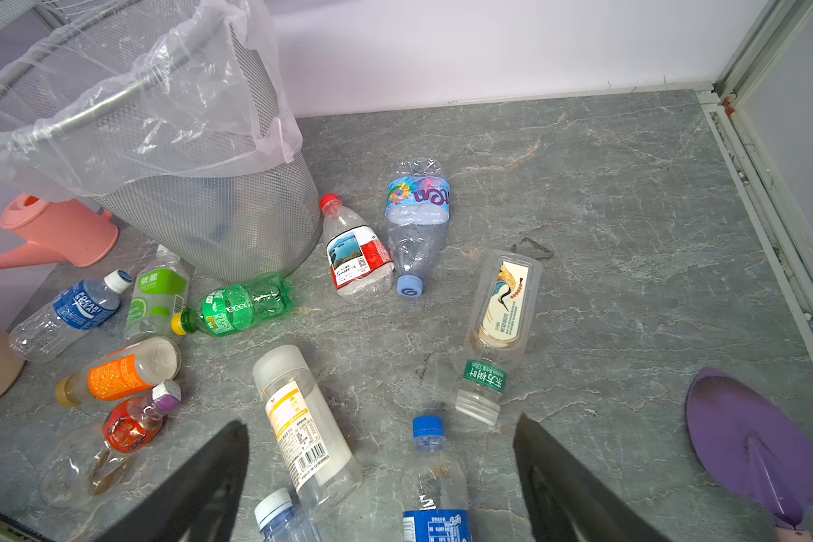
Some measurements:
The TCP must translate sideways to align with the purple trowel, by 11.9 in to the right.
Along the gripper's pointing direction, the purple trowel lies ahead of the fingertips by 4.7 in.
The remaining forward travel before the fingers are even with the blue-capped bottle seen at [432, 482] is 3.8 in.
Between the colourful label seen at [432, 528] and the green bottle seen at [235, 308], the end-of-arm tool is nearest to the colourful label.
Relative to the end effector, the blue-capped bottle seen at [432, 482] falls on the right.
